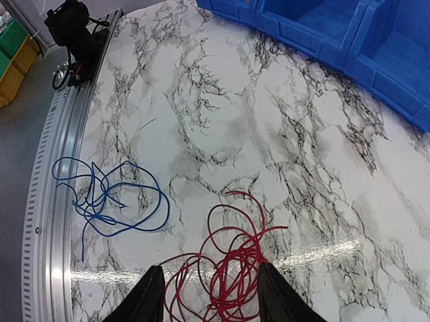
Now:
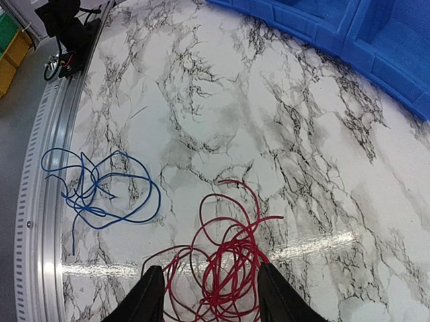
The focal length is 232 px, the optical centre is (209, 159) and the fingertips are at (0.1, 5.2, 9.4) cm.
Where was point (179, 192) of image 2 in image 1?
[187, 202]
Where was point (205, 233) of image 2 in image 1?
[212, 241]
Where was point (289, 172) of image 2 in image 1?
[293, 183]
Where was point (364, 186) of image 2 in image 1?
[365, 197]
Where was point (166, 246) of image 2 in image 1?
[175, 254]
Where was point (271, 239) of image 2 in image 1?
[276, 248]
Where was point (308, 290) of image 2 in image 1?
[310, 296]
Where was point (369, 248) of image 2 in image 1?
[369, 256]
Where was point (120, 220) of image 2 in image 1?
[129, 228]
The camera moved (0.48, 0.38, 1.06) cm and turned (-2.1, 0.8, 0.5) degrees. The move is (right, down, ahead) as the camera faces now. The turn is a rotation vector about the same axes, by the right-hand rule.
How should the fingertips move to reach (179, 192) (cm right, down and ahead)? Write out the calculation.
In image 1: (187, 202)
Lens distortion: small
Without the rotation = (187, 202) rotated by (2.1, -0.8, -0.5) degrees = (184, 194)
Disparity in x = 184 - 179 = 5 px, too small to triangulate
Depth by eye ~ 24.1 cm
Right of the camera = (x - centre x) * depth / focal length = (179 - 209) * 24.1 / 232 = -3.1 cm
Down from the camera = (y - centre y) * depth / focal length = (192 - 159) * 24.1 / 232 = 3.4 cm
From the fingertips = (right, down, depth) - fingertips = (-3.1, 3.4, 24.1) - (0.1, 5.2, 9.4) = (-3.2, -1.8, 14.7) cm
If I closed now, would that point be between the fingertips? no
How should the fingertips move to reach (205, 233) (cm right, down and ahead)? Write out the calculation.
In image 1: (212, 241)
Lens distortion: small
Without the rotation = (212, 241) rotated by (2.1, -0.8, -0.5) degrees = (209, 232)
Disparity in x = 209 - 205 = 4 px, too small to triangulate
Depth by eye ~ 20.7 cm
Right of the camera ~ -0.4 cm
Down from the camera ~ 6.8 cm
From the fingertips = (right, down, depth) - fingertips = (-0.4, 6.8, 20.7) - (0.1, 5.2, 9.4) = (-0.5, 1.6, 11.3) cm
If I closed now, would that point be between the fingertips? no
